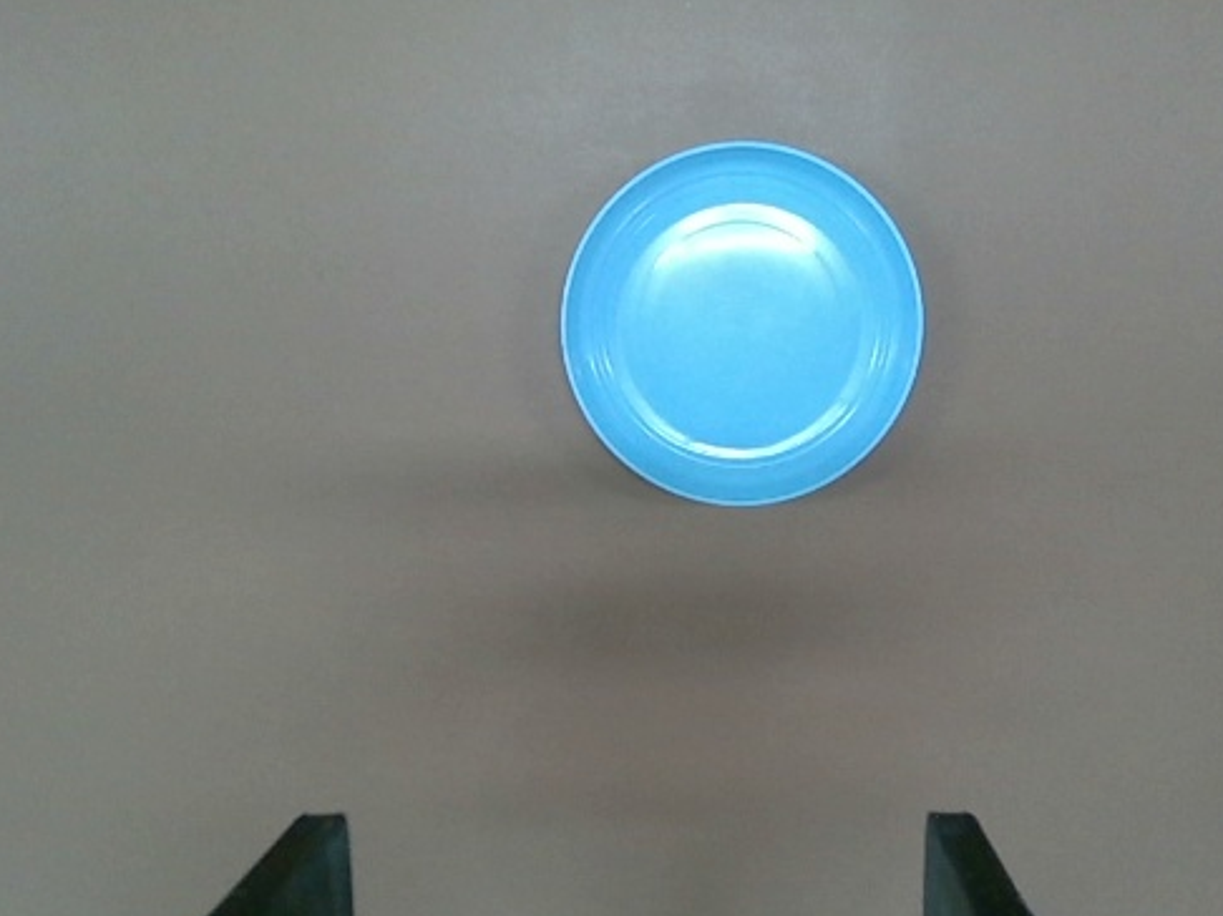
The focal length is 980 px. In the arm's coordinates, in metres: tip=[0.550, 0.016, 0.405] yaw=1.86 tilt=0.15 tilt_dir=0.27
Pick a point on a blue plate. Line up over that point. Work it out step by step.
Blue plate: at (741, 310)
Going straight down, the gripper lands at: (685, 409)
Offset right in the picture: about 0.033 m
Offset up in the picture: about 0.055 m
Picture right, in the arm's axes = (cos(yaw), sin(yaw)) = (cos(1.86), sin(1.86)) = (-0.285, 0.958)
Picture up, in the arm's axes = (-sin(yaw), cos(yaw)) = (-0.958, -0.285)
Move = offset right * picture right + offset up * picture up = 0.033 * (-0.285, 0.958) + 0.055 * (-0.958, -0.285) = (-0.062, 0.016) m
Target = tip + move = (0.550, 0.016) + (-0.062, 0.016) = (0.488, 0.032) m
Length of the move = sqrt((-0.062)^2 + 0.016^2) = 0.064 m
Lined up before moving (within 0.02 m)? 0.064 >= 0.02, so no
